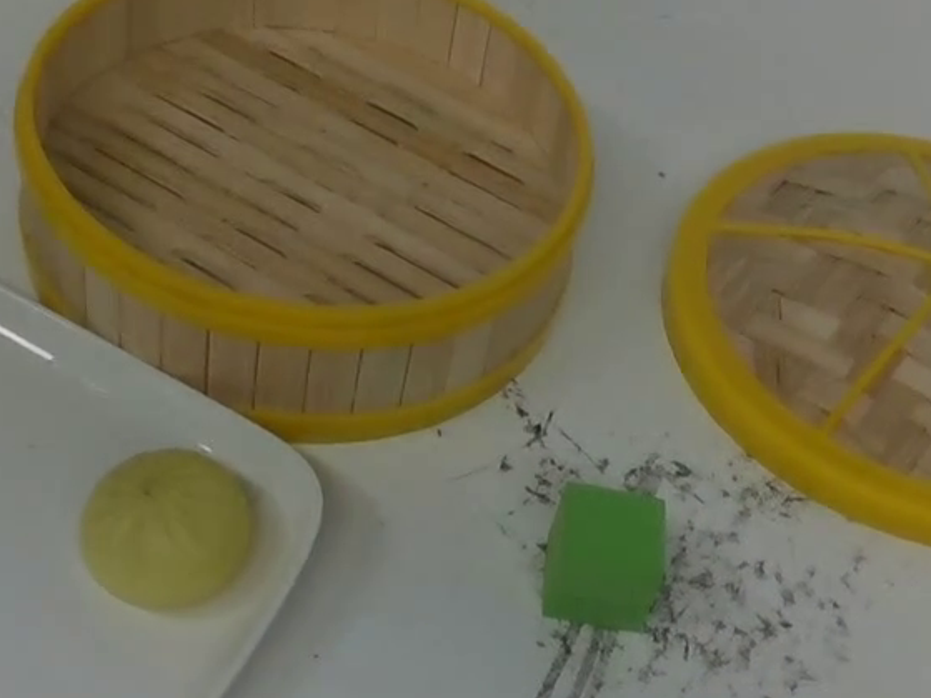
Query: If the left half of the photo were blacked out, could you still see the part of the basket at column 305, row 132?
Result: No.
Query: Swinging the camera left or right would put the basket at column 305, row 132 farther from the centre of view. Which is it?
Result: Right.
